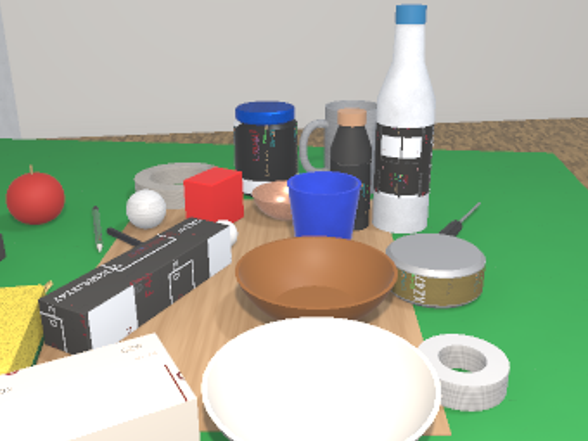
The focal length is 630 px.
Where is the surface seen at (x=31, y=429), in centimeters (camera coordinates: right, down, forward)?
(-11.5, 9.1, 27.7)

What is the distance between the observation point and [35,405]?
292 millimetres

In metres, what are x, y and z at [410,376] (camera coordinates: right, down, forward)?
(0.074, 0.098, 0.405)

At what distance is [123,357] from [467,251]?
32.8 centimetres

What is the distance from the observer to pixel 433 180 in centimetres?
83.9

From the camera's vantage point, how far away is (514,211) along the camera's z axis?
0.732 metres

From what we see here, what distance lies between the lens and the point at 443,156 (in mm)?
943

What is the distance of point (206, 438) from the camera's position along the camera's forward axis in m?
0.387

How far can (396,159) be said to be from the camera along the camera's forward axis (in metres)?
0.645

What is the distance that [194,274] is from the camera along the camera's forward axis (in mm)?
557

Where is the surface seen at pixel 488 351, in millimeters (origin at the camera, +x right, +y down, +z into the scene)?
(133, 89, 437)

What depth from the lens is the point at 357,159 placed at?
0.651 m

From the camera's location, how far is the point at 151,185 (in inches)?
29.58
